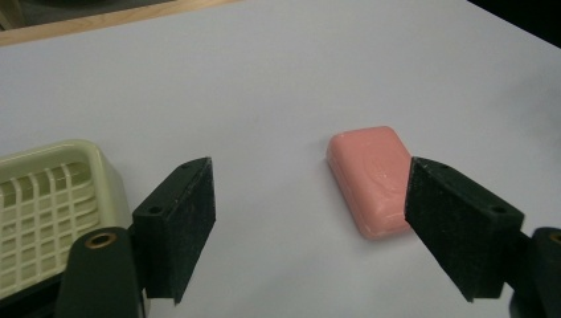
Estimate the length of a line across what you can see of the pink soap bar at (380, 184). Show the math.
True span ≈ 7.6 cm
Opposite edges: (356, 130), (401, 230)
Span in the image = √((401 − 356)² + (230 − 130)²) = 110 px
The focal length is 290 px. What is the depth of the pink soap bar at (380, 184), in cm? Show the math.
Distance from the camera = focal length × true span ÷ span in the image = 290 × 7.6 ÷ 110 = 20.0 cm
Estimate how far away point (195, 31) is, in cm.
32.0
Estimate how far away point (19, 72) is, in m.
0.26
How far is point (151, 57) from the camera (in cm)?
28.5
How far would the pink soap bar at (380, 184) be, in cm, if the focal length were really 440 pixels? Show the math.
Distance from the camera = focal length × true span ÷ span in the image = 440 × 7.6 ÷ 110 = 30.4 cm
